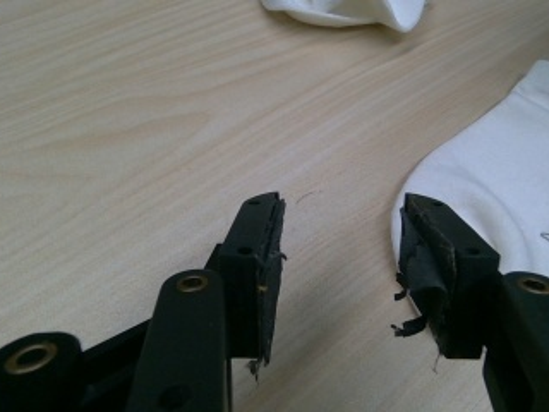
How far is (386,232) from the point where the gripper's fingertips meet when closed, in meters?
0.040

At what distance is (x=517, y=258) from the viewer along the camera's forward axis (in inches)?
5.19

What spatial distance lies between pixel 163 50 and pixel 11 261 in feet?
0.387

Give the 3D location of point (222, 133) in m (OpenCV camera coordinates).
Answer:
(-0.022, -0.032, 0.167)

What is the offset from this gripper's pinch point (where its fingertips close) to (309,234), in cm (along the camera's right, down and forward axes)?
(-0.7, 0.3, 3.1)

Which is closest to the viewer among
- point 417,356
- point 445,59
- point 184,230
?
point 417,356

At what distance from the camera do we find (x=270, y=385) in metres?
0.115

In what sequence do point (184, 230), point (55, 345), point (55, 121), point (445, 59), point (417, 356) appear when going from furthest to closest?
point (445, 59) → point (55, 121) → point (184, 230) → point (417, 356) → point (55, 345)

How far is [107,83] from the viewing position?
178 millimetres

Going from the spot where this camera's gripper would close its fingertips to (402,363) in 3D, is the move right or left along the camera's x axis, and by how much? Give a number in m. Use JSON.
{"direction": "right", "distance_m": 0.022}

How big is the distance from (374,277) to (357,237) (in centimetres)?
1.7

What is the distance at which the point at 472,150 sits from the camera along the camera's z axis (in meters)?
0.167

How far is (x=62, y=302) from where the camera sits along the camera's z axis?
12.6 centimetres

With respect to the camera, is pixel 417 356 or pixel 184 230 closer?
pixel 417 356

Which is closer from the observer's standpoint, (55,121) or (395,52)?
(55,121)

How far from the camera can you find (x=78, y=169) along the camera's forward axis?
153mm

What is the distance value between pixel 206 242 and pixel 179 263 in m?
0.012

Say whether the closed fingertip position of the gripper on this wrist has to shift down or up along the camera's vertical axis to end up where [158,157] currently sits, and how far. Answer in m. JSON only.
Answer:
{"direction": "up", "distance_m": 0.028}

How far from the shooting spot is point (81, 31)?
19.6cm

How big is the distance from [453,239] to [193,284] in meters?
0.054

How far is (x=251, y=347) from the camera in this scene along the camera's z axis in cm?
8.0

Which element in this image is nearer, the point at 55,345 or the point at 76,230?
the point at 55,345

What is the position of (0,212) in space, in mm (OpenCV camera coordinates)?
(-97, 2, 142)

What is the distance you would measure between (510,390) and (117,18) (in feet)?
0.755

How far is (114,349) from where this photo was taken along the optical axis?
67 millimetres

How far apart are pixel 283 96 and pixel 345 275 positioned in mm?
93

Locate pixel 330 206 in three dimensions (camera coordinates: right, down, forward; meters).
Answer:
(0.023, 0.000, 0.149)
